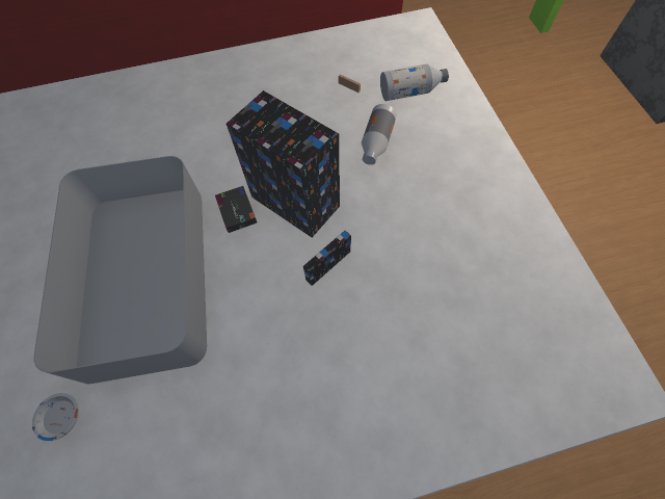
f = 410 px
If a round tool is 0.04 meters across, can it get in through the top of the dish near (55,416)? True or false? true
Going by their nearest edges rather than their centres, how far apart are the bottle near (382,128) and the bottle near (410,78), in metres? approximately 0.05 meters
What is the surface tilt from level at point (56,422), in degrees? approximately 0°
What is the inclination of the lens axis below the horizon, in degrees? approximately 64°
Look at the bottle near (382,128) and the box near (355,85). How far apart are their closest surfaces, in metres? approximately 0.09 meters
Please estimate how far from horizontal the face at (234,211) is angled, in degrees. approximately 0°
